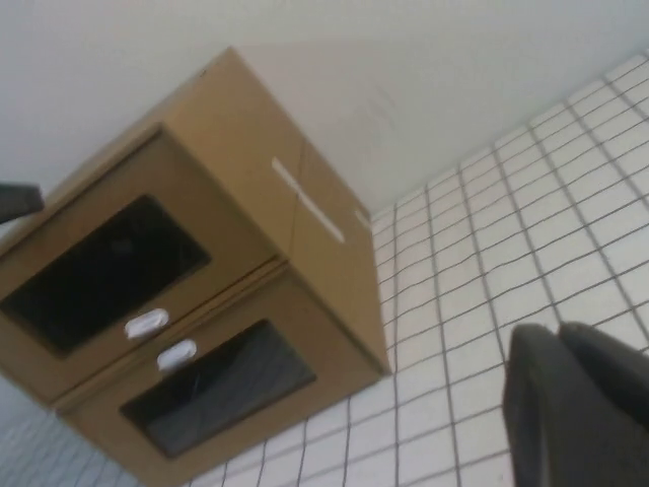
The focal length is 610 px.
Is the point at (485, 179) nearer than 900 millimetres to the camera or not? yes
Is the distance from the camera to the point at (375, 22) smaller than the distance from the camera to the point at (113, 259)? no
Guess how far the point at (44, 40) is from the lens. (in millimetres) From the lens, the point at (44, 40) is about 737 millimetres away.
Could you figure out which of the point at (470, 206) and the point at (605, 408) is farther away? Checking the point at (470, 206) against the point at (605, 408), the farther from the camera turns out to be the point at (470, 206).
